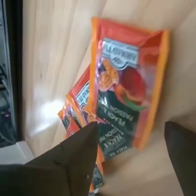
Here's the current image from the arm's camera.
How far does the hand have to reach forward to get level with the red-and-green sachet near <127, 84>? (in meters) 0.013 m
